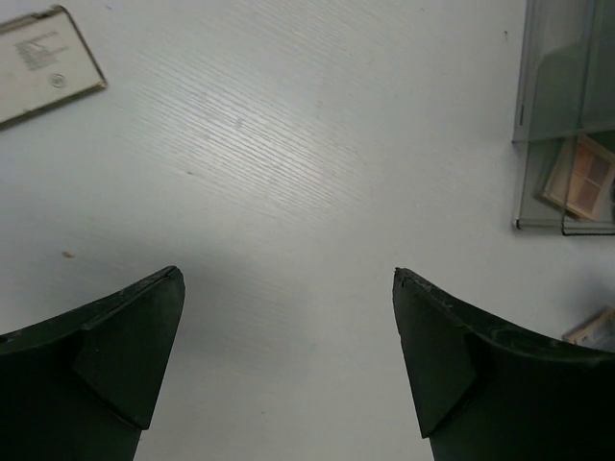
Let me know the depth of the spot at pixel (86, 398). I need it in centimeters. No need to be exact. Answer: 8 centimeters
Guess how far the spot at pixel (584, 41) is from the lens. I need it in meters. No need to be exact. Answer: 0.29 meters
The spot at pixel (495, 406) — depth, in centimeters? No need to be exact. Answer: 7 centimeters
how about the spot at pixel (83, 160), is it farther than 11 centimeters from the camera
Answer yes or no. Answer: Yes
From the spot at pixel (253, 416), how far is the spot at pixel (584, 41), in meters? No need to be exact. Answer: 0.40 meters
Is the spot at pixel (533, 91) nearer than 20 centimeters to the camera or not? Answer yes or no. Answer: No
